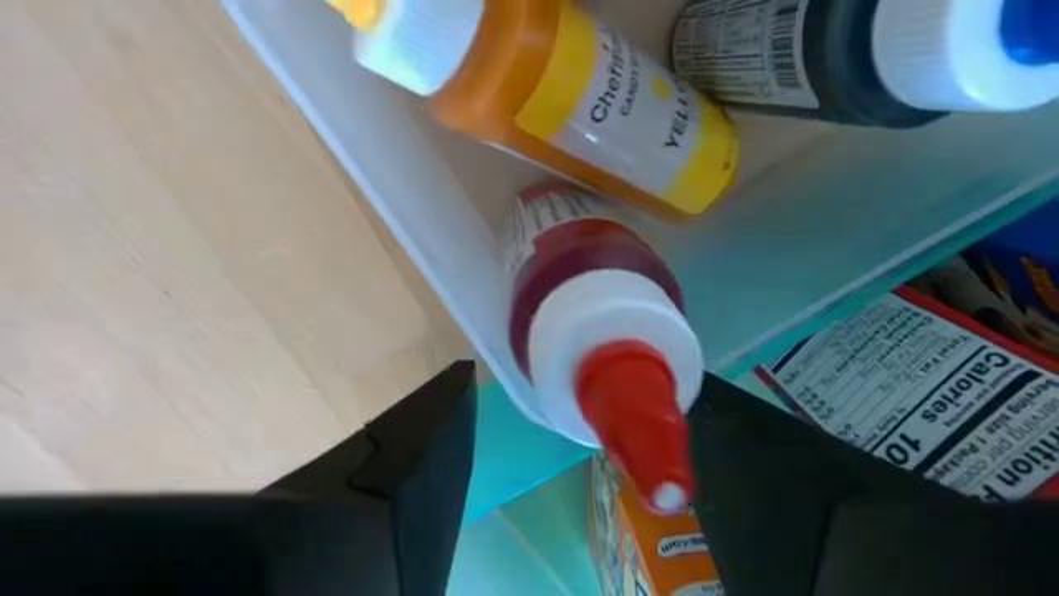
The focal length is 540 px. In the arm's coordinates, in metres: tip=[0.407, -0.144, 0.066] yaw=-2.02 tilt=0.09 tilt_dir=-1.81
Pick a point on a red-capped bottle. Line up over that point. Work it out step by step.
Red-capped bottle: pixel (604, 341)
Where the gripper would land: (540, 275)
Error right in the picture ≈ -0.001 m
Error up in the picture ≈ 0.021 m, after correcting for the viewing angle (in raw pixels, the point is below the landing spot)
Picture right, in the arm's axes = (cos(yaw), sin(yaw)) = (cos(-2.02), sin(-2.02)) = (-0.434, -0.901)
Picture up, in the arm's axes = (-sin(yaw), cos(yaw)) = (0.901, -0.434)
Move = error right × picture right + error up × picture up = -0.001 × (-0.434, -0.901) + 0.021 × (0.901, -0.434) = (0.019, -0.008) m
Target = tip + move = (0.407, -0.144) + (0.019, -0.008) = (0.426, -0.152) m
Length of the move = √(0.019² + (-0.008)²) = 0.021 m
Lined up before the move (within 0.02 m)? 0.021 ≥ 0.02, so no
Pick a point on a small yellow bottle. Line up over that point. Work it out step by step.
Small yellow bottle: pixel (531, 75)
Where the gripper would land: (540, 275)
Error right in the picture ≈ -0.008 m
Error up in the picture ≈ 0.060 m
Picture right, in the arm's axes = (cos(yaw), sin(yaw)) = (cos(-2.02), sin(-2.02)) = (-0.434, -0.901)
Picture up, in the arm's axes = (-sin(yaw), cos(yaw)) = (0.901, -0.434)
Move = error right × picture right + error up × picture up = -0.008 × (-0.434, -0.901) + 0.060 × (0.901, -0.434) = (0.058, -0.019) m
Target = tip + move = (0.407, -0.144) + (0.058, -0.019) = (0.465, -0.163) m
Length of the move = √(0.058² + (-0.019)²) = 0.061 m
Lined up before the move (within 0.02 m)? 0.061 ≥ 0.02, so no
